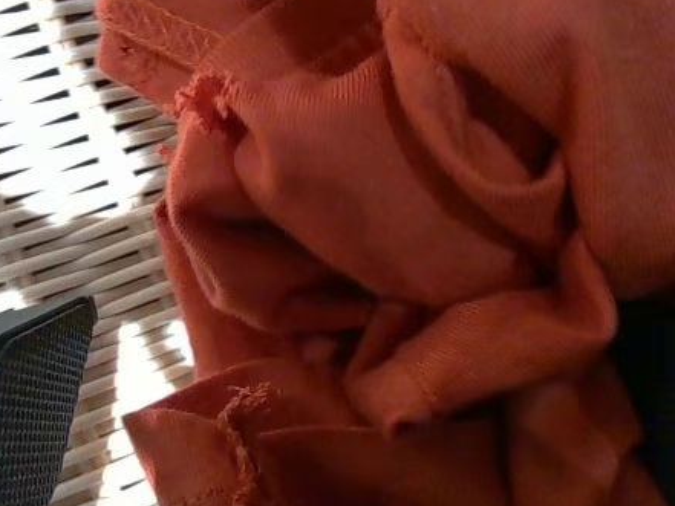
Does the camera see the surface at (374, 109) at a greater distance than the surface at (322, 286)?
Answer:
no
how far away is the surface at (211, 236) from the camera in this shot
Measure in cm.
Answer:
roughly 9.3 cm
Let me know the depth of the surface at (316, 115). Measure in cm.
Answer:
roughly 8.0 cm
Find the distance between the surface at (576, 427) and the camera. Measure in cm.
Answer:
roughly 9.2 cm
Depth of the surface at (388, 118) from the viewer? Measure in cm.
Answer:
roughly 7.9 cm
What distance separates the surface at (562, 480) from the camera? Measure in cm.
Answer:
roughly 9.1 cm
